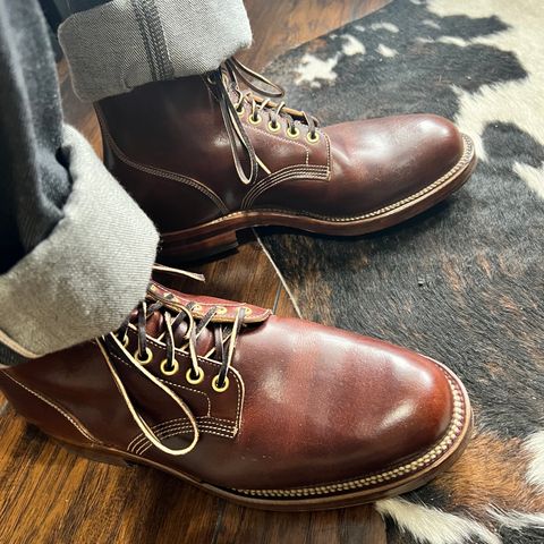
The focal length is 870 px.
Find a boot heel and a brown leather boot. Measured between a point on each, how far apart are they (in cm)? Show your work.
Boot heel: at (196, 246), depth ≈ 73.3 cm
Brown leather boot: at (270, 161), depth ≈ 70.0 cm
Gap in the image plane ≈ 9.1 cm
Depth gap = 73.3 - 70.0 = 3.3 cm
Distance = √(gap in the image plane² + depth gap²) = √(9.1² + 3.3²) = 9.7 cm
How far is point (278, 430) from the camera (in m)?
0.58
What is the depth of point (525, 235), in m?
0.71
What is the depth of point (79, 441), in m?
0.61
